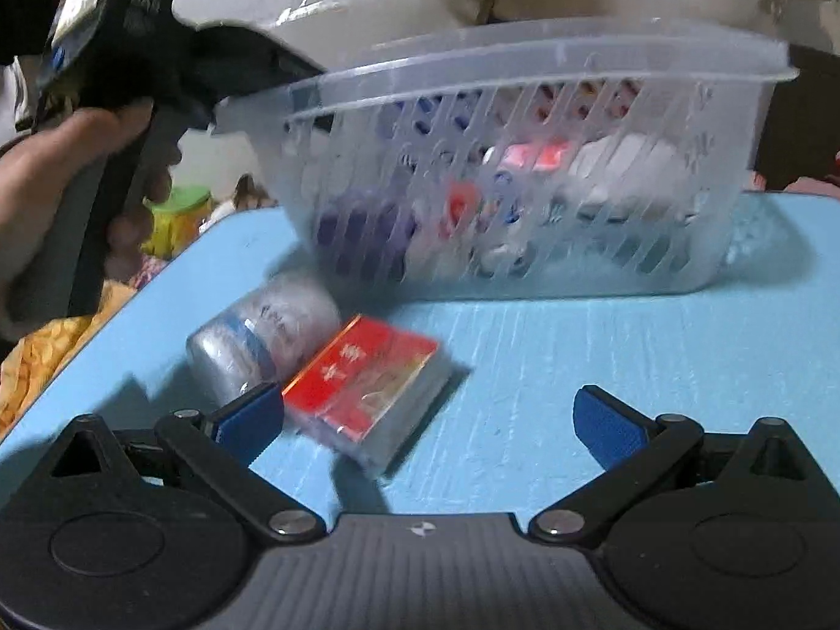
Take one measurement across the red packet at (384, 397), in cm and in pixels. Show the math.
Real span ≈ 5.2 cm
Edge pixels: (321, 351), (419, 423)
Span in pixels = √((419 - 321)² + (423 - 351)²) = 122 px
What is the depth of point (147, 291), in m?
0.338
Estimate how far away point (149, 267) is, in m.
0.920
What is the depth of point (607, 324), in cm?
20.9
